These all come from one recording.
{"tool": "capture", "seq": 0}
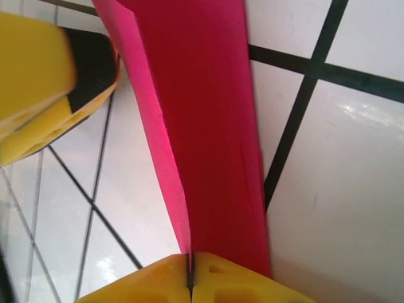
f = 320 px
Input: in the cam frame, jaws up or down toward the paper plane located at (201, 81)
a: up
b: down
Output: a
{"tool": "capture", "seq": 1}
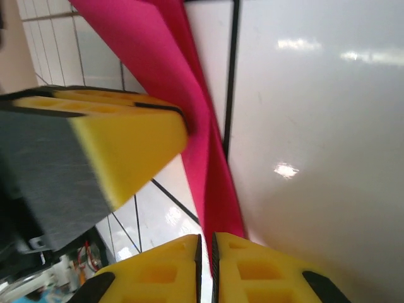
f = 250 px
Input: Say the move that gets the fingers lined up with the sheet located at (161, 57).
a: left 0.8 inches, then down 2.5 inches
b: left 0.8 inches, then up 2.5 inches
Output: b
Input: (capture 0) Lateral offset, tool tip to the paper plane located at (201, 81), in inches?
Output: Right 0.1 inches
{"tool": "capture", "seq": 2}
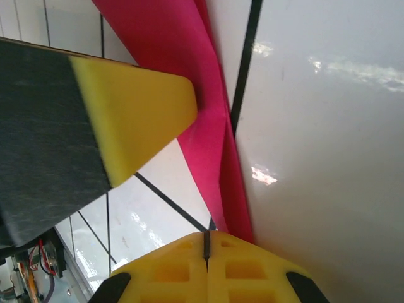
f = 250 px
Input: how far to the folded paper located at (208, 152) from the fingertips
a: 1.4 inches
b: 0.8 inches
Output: a
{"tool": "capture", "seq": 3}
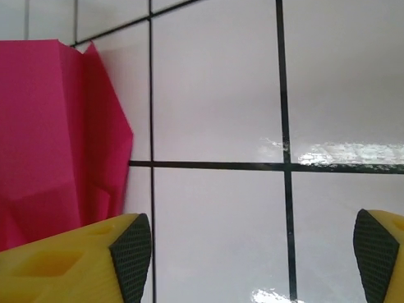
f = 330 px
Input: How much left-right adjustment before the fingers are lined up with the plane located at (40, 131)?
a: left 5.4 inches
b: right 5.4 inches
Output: a
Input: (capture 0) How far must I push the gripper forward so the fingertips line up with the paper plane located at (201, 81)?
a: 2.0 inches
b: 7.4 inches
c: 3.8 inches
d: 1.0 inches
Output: d
